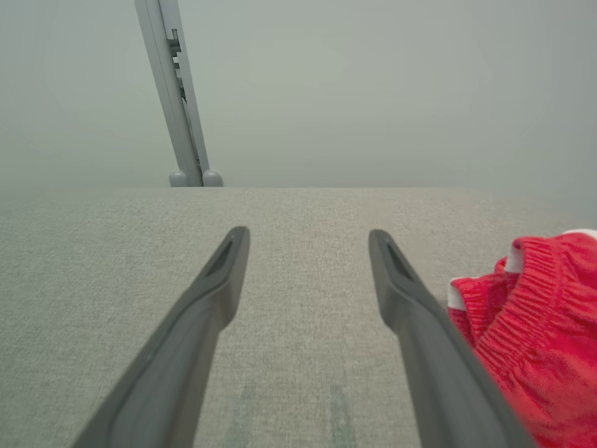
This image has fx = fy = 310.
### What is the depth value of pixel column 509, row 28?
473 mm

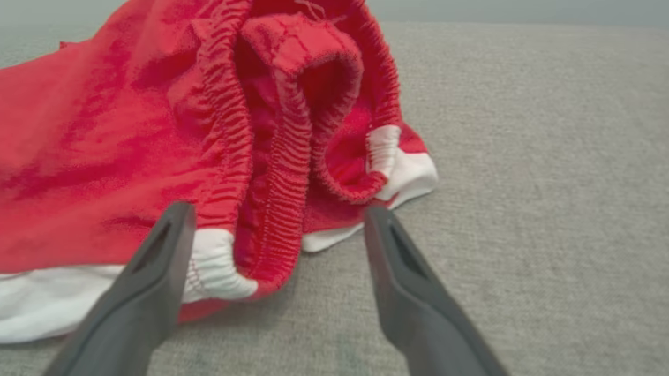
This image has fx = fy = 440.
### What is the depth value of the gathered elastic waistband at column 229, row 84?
143 mm

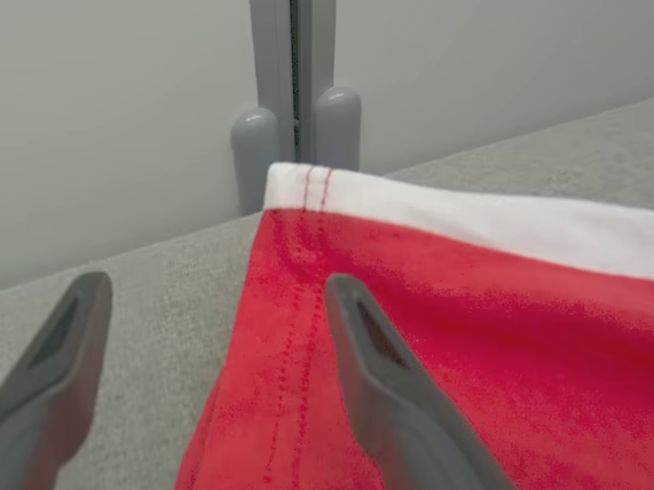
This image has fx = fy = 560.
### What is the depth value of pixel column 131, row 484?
122 mm

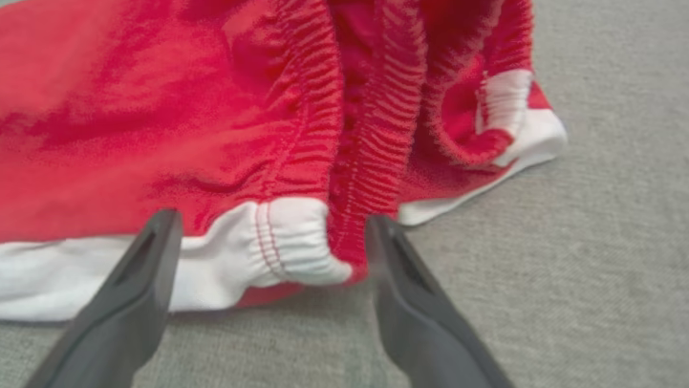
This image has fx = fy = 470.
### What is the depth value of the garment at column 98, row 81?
152 mm

